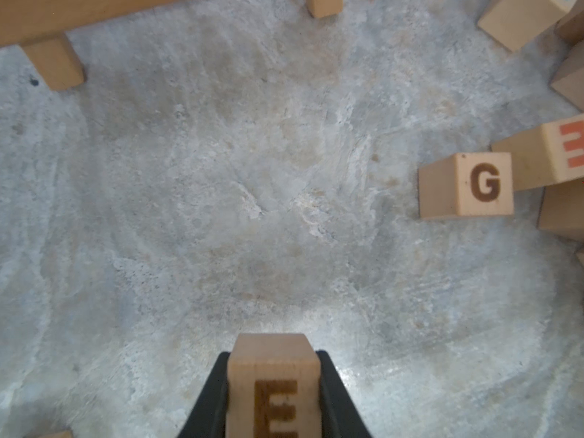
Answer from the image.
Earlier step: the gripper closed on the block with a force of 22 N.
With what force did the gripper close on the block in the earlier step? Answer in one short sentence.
The gripper closed with a force of 22 N.
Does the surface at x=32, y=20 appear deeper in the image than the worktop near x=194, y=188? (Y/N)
N.
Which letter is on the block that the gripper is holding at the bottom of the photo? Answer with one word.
E
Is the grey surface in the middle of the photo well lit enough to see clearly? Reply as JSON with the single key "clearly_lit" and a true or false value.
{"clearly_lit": true}
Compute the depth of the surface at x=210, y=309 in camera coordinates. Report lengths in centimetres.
Approx. 13.8 cm.
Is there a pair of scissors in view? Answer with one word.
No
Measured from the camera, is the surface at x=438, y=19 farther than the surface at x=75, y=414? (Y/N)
Y.
